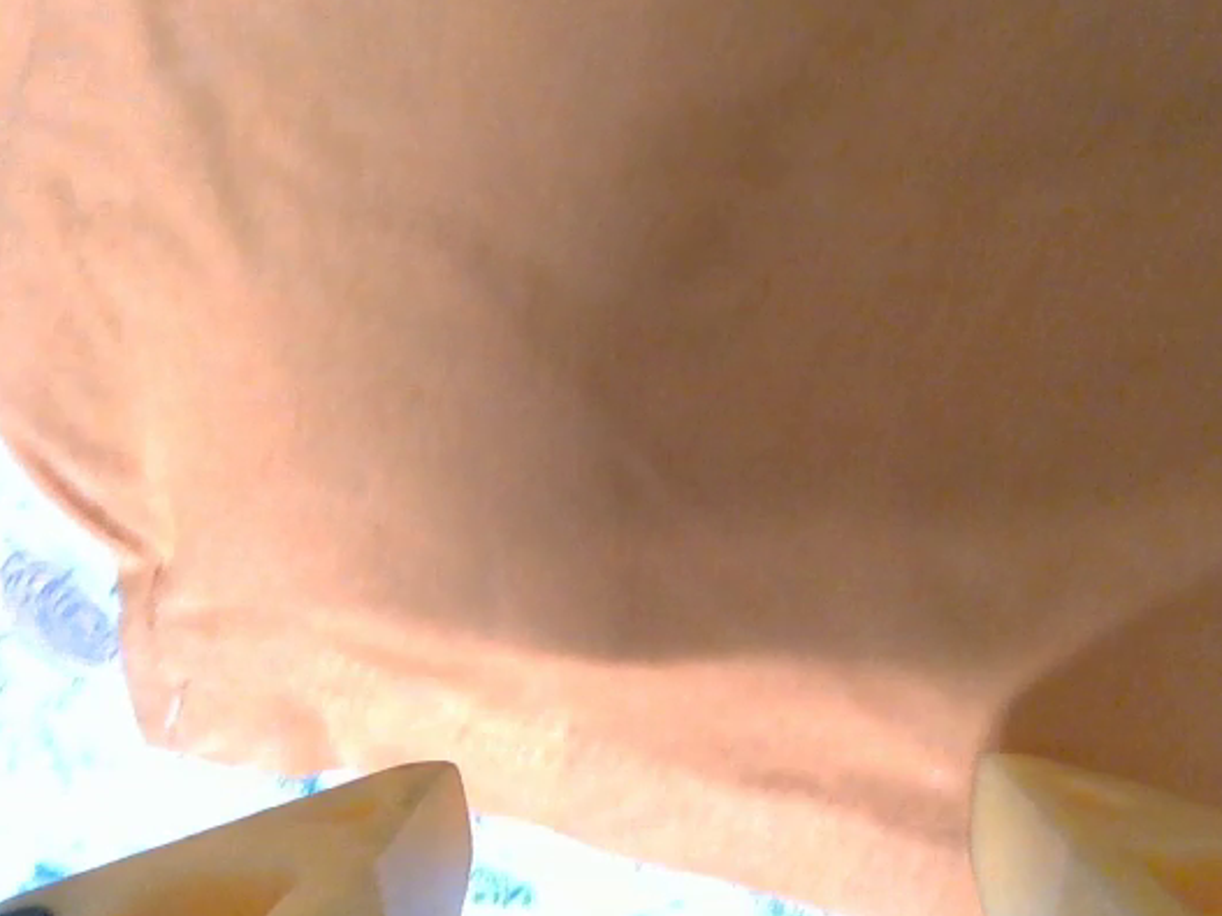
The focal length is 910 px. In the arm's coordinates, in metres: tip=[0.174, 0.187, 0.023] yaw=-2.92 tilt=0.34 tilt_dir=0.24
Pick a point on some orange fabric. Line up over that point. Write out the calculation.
Orange fabric: pixel (689, 367)
Where the gripper would land: (756, 715)
Offset right in the picture ≈ -0.007 m
Offset up in the picture ≈ 0.042 m
Picture right, in the arm's axes = (cos(yaw), sin(yaw)) = (cos(-2.92), sin(-2.92)) = (-0.976, -0.220)
Picture up, in the arm's axes = (-sin(yaw), cos(yaw)) = (0.220, -0.976)
Move = offset right · picture right + offset up · picture up = -0.007 · (-0.976, -0.220) + 0.042 · (0.220, -0.976) = (0.016, -0.039) m
Goal = tip + move = (0.174, 0.187) + (0.016, -0.039) = (0.190, 0.148) m
Length of the move = √(0.016² + (-0.039)²) = 0.042 m
Lined up already (within 0.02 m)? 0.042 ≥ 0.02, so no
